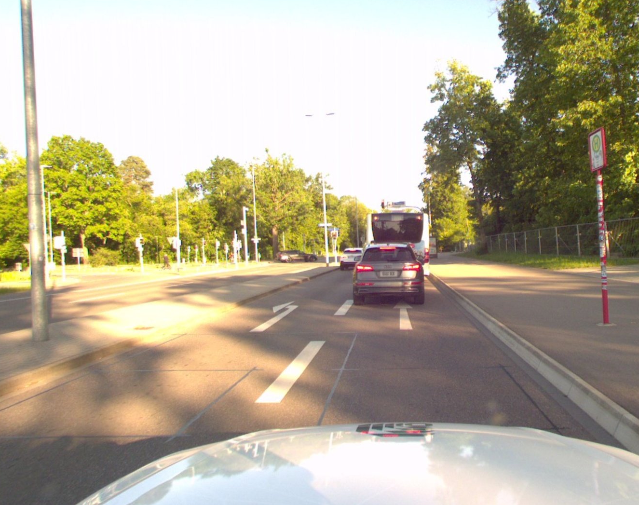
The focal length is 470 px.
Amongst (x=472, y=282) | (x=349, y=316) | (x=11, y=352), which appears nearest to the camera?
(x=11, y=352)

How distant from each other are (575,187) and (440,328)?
19.6 meters

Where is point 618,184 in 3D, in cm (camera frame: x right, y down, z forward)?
(1526, -341, 2173)

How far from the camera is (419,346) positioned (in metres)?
7.03

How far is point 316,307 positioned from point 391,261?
2264 mm

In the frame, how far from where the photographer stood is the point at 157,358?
276 inches

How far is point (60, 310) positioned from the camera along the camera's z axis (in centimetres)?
1375

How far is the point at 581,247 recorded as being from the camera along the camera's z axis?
26.1 metres

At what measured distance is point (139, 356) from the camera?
23.6 feet

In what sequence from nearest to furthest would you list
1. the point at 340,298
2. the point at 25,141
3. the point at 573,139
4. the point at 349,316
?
the point at 25,141 → the point at 349,316 → the point at 340,298 → the point at 573,139

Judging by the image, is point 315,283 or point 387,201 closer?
point 315,283

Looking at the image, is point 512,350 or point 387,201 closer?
point 512,350

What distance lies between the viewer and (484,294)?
39.3 feet

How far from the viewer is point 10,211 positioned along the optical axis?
77.8 m

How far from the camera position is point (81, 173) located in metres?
80.2

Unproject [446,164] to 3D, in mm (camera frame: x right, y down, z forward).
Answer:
(12193, -8194, 42607)

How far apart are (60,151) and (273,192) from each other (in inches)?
1301

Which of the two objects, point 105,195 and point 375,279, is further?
point 105,195

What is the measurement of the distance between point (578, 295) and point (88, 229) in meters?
79.8

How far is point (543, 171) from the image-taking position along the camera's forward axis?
3211 cm

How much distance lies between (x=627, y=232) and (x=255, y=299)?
17724 millimetres

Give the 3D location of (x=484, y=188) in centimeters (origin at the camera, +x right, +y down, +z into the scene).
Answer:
(1985, -743, 5291)

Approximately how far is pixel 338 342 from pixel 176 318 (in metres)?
4.16
